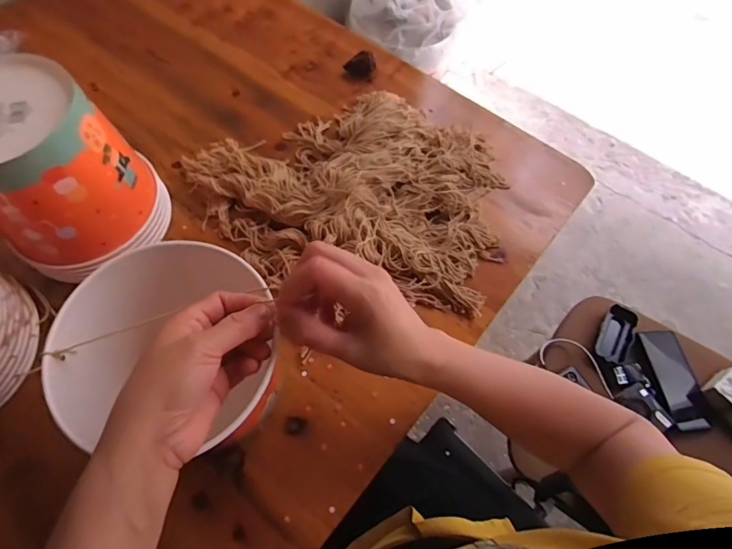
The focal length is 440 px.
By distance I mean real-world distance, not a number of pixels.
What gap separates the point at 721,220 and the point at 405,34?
3.731 feet

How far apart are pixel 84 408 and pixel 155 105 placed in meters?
0.438

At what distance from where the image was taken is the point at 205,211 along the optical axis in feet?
1.716

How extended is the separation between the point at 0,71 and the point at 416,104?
455 millimetres

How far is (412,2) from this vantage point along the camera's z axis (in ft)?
3.679

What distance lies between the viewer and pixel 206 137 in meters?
0.572

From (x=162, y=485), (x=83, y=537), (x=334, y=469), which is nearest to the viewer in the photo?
(x=83, y=537)

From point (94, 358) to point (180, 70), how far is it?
46.0 centimetres

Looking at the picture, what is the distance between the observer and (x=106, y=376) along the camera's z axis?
0.326 metres

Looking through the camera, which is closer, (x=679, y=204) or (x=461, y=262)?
(x=461, y=262)

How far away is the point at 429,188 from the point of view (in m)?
0.505

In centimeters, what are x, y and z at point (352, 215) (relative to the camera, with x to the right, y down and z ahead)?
(-1.4, -6.3, 46.9)

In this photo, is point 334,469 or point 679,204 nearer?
point 334,469

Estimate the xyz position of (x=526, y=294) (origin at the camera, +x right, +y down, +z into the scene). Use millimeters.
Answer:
(461, 56, 1249)

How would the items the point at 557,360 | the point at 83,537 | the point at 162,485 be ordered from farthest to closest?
1. the point at 557,360
2. the point at 162,485
3. the point at 83,537

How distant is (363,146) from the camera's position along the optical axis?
0.518 meters

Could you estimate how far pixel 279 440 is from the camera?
0.415 m

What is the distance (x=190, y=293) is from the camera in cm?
38.1

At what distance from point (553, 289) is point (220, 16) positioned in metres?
1.062

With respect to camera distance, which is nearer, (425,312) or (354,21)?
(425,312)

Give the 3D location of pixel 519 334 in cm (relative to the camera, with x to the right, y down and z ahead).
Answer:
(41.9, 16.5, 119.0)

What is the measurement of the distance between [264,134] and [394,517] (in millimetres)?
495

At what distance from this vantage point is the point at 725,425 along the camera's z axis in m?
0.706
